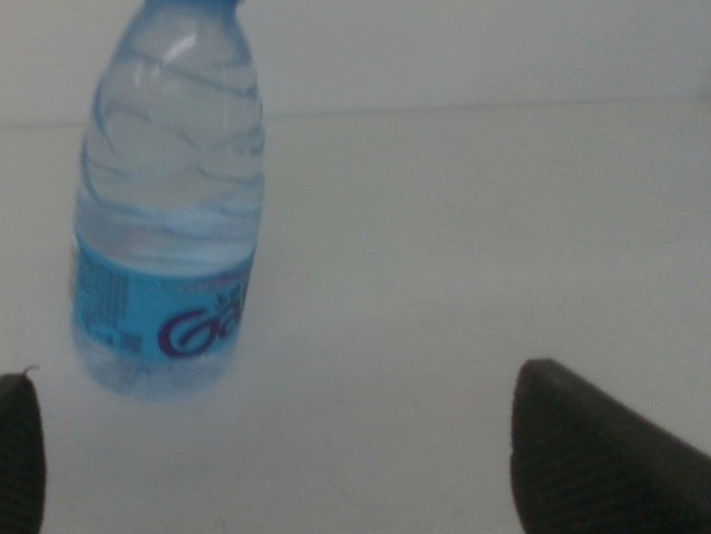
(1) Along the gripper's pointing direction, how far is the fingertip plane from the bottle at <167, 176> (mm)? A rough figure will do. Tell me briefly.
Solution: Approx. 125 mm.
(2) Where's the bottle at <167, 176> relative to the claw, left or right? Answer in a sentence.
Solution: The answer is left.
